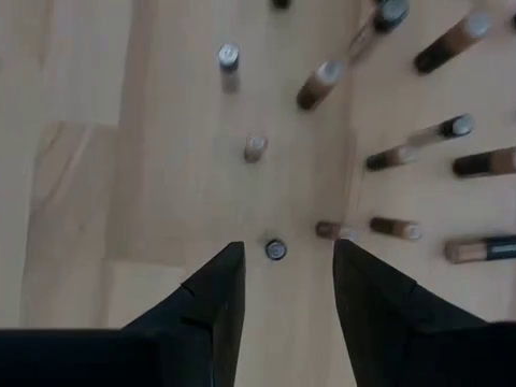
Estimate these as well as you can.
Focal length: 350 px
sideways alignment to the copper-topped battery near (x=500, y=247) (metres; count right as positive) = +0.136
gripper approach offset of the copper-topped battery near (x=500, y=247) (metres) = 0.083
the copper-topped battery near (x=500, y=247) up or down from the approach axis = down
